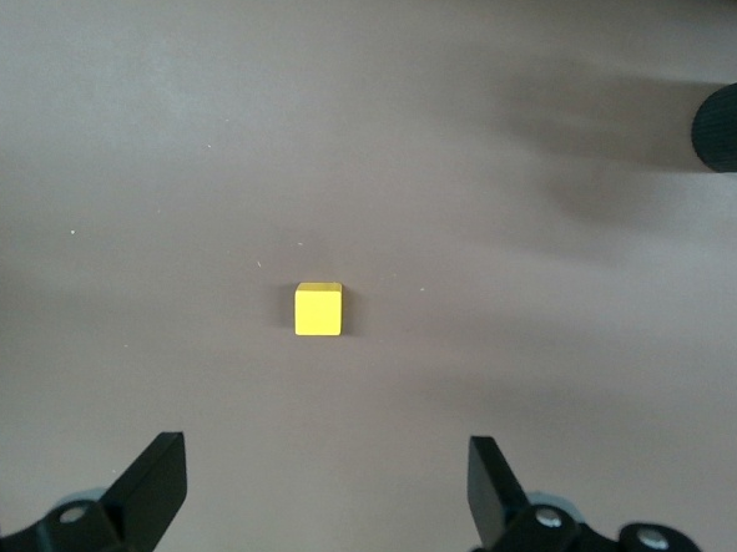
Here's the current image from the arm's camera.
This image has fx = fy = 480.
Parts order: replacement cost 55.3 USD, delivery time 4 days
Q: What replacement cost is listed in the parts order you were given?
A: The listed replacement cost is 55.3 USD.
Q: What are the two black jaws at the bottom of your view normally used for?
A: They are normally used for gripping and holding objects.
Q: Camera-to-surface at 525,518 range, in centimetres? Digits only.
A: 10.6
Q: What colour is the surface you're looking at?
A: Brownish grey.
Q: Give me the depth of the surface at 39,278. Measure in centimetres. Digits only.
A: 56.4
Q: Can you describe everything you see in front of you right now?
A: I see a small yellow block sitting on a plain grey surface with a few tiny pale specks on it. Two black gripper fingers reach in from the bottom corners. A dark, ridged, rounded object is partly visible at the right edge, casting a shadow to its left.
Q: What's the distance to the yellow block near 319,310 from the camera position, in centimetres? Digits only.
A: 52.2
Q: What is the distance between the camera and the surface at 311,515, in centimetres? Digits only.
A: 62.3
